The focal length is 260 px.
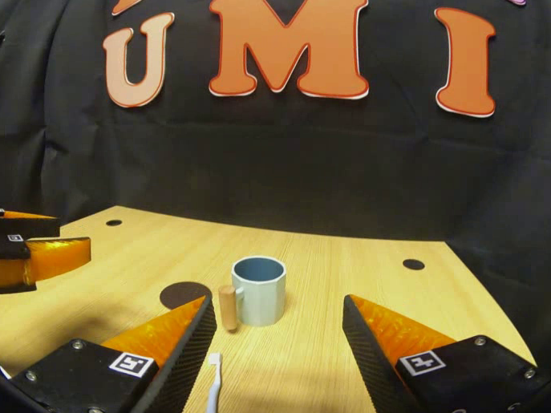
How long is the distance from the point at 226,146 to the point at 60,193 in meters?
0.633

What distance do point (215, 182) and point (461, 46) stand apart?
0.725 m

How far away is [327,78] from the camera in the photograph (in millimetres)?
462

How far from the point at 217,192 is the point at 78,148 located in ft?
1.730

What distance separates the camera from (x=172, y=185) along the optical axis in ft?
2.384

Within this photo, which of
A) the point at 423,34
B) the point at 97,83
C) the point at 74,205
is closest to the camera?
the point at 423,34

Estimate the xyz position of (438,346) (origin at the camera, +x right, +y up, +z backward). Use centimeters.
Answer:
(6.9, -7.0, -7.7)

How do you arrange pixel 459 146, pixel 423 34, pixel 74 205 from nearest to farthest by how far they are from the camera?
pixel 423 34 < pixel 459 146 < pixel 74 205

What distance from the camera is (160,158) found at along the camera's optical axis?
687mm

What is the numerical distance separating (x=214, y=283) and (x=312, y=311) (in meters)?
0.187

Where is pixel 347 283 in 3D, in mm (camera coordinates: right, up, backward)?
(136, -168, -458)

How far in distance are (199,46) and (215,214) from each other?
52.5 centimetres

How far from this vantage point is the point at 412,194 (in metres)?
0.555

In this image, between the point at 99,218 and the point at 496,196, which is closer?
the point at 496,196

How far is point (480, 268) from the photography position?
51.7cm

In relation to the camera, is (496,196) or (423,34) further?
(496,196)

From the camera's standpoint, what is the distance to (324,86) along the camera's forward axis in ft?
1.554

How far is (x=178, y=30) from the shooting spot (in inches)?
18.40

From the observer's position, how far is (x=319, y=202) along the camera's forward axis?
63.3 cm

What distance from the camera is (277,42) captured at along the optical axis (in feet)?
1.447

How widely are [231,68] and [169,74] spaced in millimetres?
182

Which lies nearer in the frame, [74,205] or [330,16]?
[330,16]

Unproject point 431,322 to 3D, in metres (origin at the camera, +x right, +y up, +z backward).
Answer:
(0.253, -0.221, -0.323)
